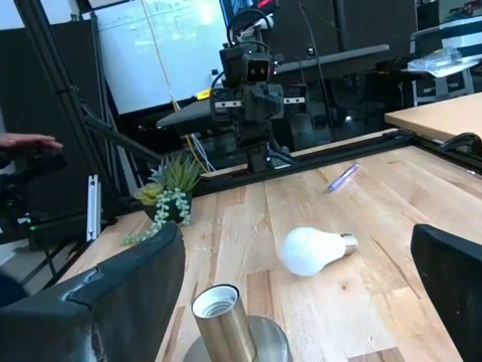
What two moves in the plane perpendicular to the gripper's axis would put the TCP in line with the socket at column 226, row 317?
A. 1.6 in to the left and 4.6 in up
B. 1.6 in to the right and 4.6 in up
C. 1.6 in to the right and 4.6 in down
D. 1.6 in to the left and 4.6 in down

D.

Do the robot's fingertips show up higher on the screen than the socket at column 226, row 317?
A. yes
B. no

A.

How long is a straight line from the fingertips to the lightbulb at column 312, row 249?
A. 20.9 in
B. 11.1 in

B.

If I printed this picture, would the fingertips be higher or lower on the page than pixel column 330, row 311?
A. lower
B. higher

B.

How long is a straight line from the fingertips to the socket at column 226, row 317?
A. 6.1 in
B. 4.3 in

A.

